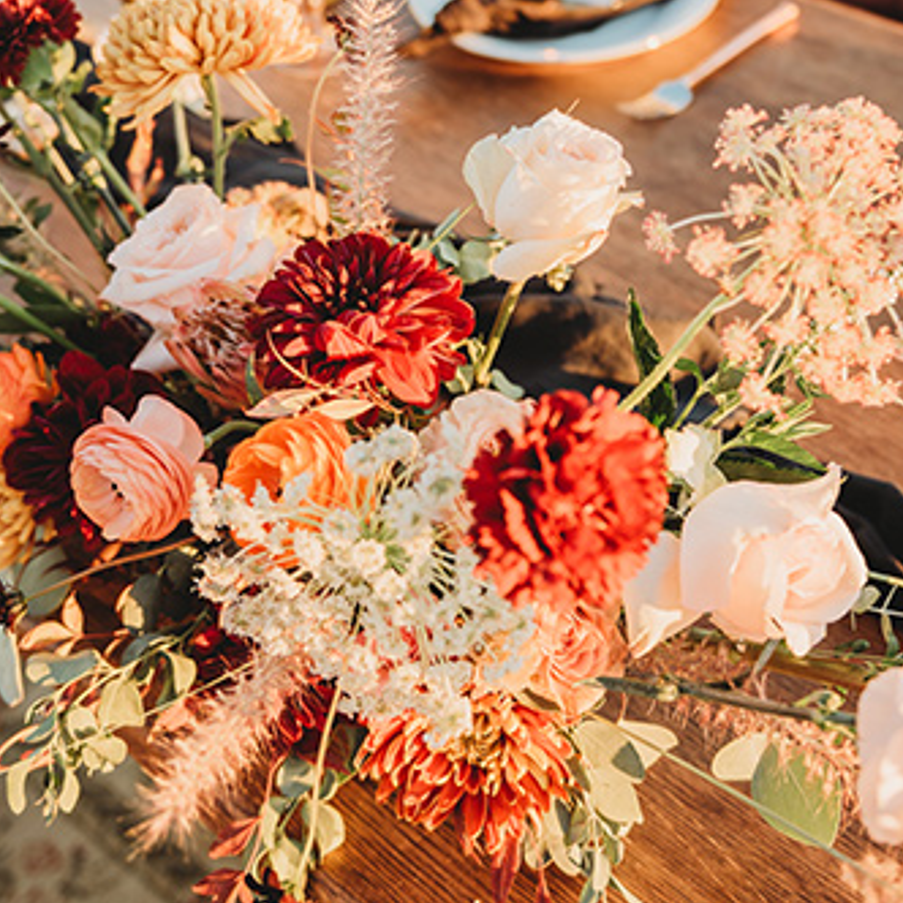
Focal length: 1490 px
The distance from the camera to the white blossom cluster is 47.9 cm.
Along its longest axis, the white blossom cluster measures 11.4 cm.
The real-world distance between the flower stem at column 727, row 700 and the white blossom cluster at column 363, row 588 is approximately 13.5 cm.
